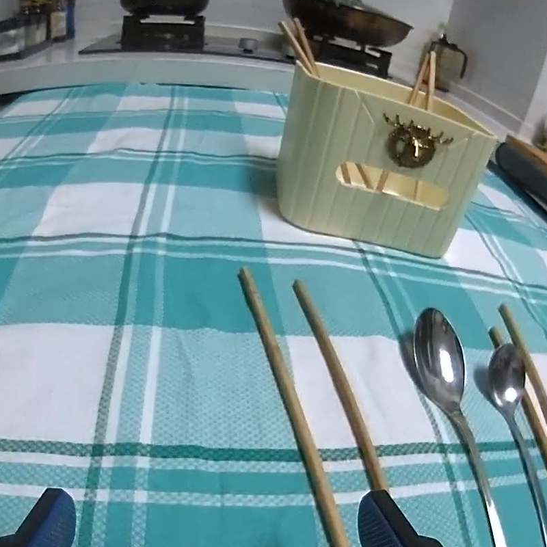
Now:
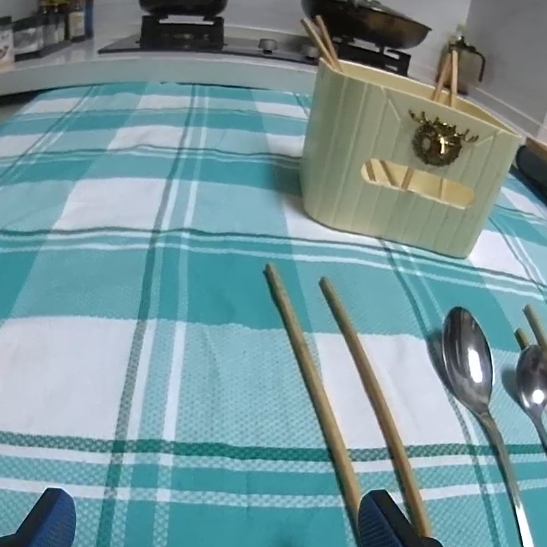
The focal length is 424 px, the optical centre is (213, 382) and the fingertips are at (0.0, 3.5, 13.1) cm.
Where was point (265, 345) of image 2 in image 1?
[238, 348]
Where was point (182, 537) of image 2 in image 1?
[159, 536]
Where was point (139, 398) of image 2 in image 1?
[117, 403]
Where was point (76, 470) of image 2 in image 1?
[57, 474]
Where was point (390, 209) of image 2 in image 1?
[364, 211]
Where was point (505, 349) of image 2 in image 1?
[478, 347]
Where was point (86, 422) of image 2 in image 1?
[66, 426]
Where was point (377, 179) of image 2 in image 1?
[352, 181]
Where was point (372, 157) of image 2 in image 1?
[347, 160]
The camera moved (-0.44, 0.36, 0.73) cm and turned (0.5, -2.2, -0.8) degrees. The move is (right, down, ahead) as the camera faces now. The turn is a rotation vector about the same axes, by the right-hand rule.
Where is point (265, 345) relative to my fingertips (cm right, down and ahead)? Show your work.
Same point in image 1: (238, 348)
Lens distortion: small
Without the rotation = (238, 348) rotated by (-0.5, 2.2, 0.8) degrees = (255, 352)
Shift in x = 255 - 265 = -10 px
Pixels from centre = 255 - 213 = 42 px
Depth = (focal length × move right - pixels from centre × move ahead) / shift = (424 × (-0.44) - 42 × 0.73) / (-10) = (-186.56 - 30.66) / (-10) = -217.22 / (-10) = 21.7 cm
Right of the camera = (x - centre x) × depth / focal length = (265 - 213) × 21.7 / 424 = 2.7 cm
Down from the camera = (y - centre y) × depth / focal length = (345 - 382) × 21.7 / 424 = -1.9 cm
Offset = (right, down, depth) - fingertips = (2.7, -1.9, 21.7) - (0.0, 3.5, 13.1) = (2.7, -5.4, 8.6) cm
Between the fingers? no
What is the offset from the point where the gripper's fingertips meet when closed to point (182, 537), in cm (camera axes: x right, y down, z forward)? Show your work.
Same point in image 1: (159, 536)
Lens distortion: small
Without the rotation = (159, 536) rotated by (-0.5, 2.2, 0.8) degrees = (173, 539)
Shift in x = 173 - 182 = -9 px, too small to triangulate
Depth ≈ 15.5 cm
Right of the camera ≈ -1.2 cm
Down from the camera ≈ 6.0 cm
Offset = (right, down, depth) - fingertips = (-1.2, 6.0, 15.5) - (0.0, 3.5, 13.1) = (-1.2, 2.5, 2.4) cm
Between the fingers? no
